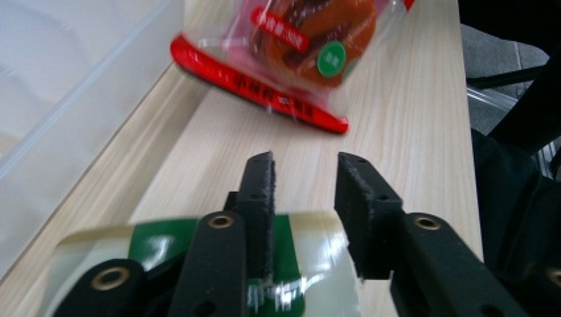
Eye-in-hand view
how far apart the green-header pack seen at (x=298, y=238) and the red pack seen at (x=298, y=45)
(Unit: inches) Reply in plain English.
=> The red pack seen at (x=298, y=45) lies at a distance from the green-header pack seen at (x=298, y=238) of about 3.7 inches.
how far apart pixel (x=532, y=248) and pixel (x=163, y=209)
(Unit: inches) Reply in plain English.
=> Pixel (x=163, y=209) lies at a distance from pixel (x=532, y=248) of about 10.1 inches.
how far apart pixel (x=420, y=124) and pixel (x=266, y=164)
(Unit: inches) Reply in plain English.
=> Pixel (x=266, y=164) lies at a distance from pixel (x=420, y=124) of about 5.7 inches.
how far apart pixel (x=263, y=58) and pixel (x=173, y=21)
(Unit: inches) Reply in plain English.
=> Pixel (x=173, y=21) lies at a distance from pixel (x=263, y=58) of about 2.2 inches.
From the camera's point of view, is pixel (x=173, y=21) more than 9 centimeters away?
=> Yes.
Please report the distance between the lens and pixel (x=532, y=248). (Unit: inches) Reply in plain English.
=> Seen from the camera, pixel (x=532, y=248) lies at a depth of 8.3 inches.
